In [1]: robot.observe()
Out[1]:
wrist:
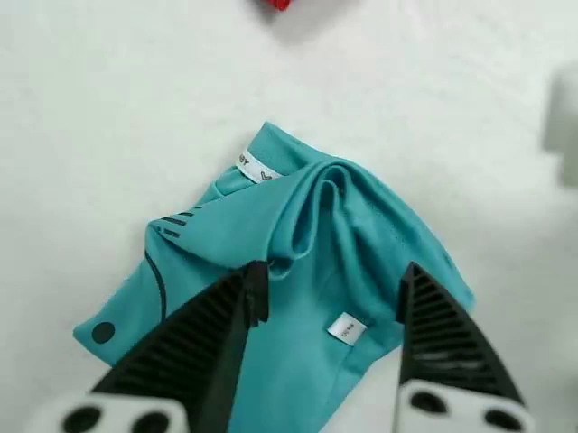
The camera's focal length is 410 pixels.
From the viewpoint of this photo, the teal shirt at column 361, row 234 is 211 millimetres away.
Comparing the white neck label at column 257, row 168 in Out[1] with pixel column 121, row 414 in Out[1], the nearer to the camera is pixel column 121, row 414 in Out[1].
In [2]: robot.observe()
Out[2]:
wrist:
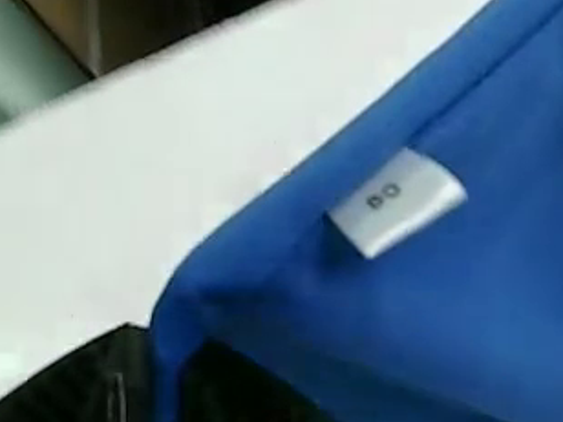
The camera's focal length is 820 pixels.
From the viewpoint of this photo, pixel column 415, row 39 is 527 millimetres away.
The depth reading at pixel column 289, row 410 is 111 millimetres.
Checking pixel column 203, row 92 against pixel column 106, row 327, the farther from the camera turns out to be pixel column 203, row 92.
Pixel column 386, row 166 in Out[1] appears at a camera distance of 245 millimetres.
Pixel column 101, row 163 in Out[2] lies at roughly 575 millimetres from the camera.
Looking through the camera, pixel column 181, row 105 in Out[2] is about 575 millimetres away.
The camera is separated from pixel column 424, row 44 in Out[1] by 241 millimetres.
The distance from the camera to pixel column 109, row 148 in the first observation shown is 264 millimetres.
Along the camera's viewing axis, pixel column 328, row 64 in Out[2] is 541 millimetres out.
